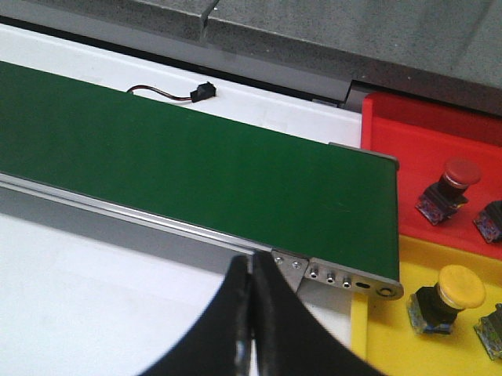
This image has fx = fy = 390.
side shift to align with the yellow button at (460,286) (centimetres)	right 16.9
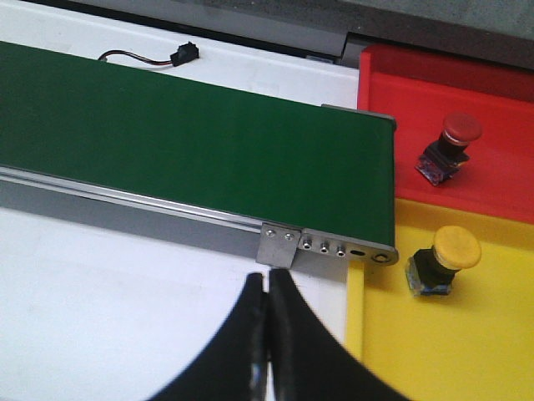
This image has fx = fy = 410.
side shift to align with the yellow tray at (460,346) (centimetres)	right 16.5
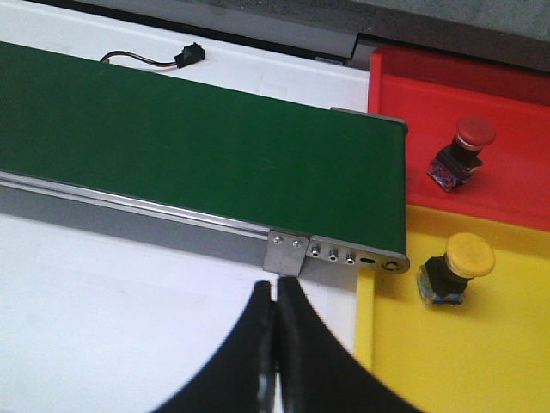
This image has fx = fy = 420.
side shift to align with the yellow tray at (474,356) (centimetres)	right 16.5
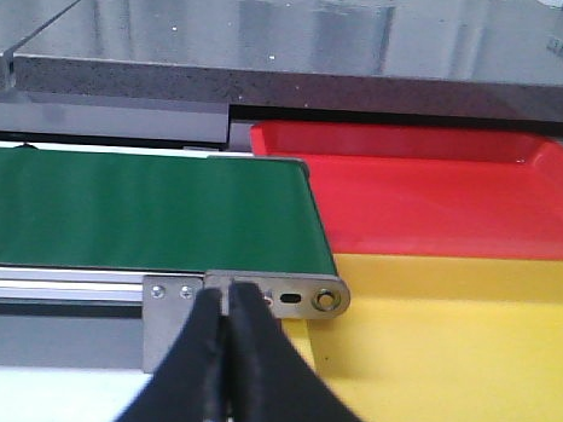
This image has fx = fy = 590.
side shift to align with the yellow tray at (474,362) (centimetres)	right 14.9
